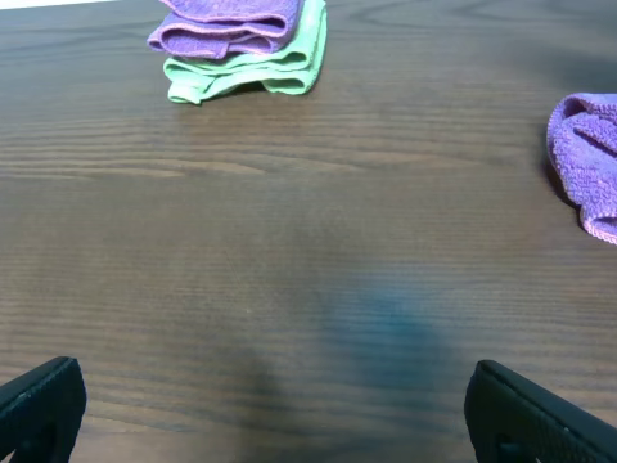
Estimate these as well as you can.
(1) Which image direction, right or left, takes a centred tool toward the purple cloth at (211, 27)?
Solution: left
(2) If the purple cloth at (211, 27) were pushed a little toward the right edge of the frame, would it get farther from the centre?
Solution: no
